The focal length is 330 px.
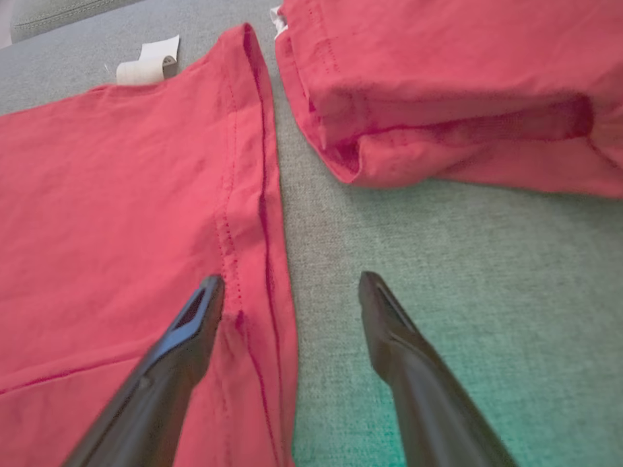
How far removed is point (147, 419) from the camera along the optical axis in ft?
0.187

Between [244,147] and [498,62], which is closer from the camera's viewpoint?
[498,62]

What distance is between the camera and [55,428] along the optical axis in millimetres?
97

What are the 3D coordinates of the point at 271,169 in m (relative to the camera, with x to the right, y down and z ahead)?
(-0.017, -0.026, 0.139)

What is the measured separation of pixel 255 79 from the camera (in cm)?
16.1

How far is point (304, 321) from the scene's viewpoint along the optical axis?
11.1 centimetres

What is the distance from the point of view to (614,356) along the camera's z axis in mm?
100

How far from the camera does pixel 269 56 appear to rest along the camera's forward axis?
0.603 feet

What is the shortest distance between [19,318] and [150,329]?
0.192 ft

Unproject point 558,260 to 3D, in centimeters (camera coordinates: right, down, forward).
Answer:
(8.2, 0.9, 11.5)

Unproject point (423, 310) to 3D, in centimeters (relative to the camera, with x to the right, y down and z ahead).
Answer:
(3.6, 2.5, 11.0)

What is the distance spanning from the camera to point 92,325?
0.115 metres

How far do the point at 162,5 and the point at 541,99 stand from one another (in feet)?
0.884

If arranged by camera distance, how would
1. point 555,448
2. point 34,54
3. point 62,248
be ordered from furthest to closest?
point 34,54 → point 62,248 → point 555,448

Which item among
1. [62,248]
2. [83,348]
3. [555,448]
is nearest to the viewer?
[555,448]

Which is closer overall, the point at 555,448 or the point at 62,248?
the point at 555,448

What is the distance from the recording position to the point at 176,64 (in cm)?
19.0

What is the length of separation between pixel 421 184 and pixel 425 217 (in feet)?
0.048

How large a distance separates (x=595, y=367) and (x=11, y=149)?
0.270 m

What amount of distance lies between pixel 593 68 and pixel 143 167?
0.166 meters

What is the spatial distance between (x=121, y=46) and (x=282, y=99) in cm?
13.6

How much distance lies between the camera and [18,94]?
19.9 cm

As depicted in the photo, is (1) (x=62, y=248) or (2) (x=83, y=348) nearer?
(2) (x=83, y=348)
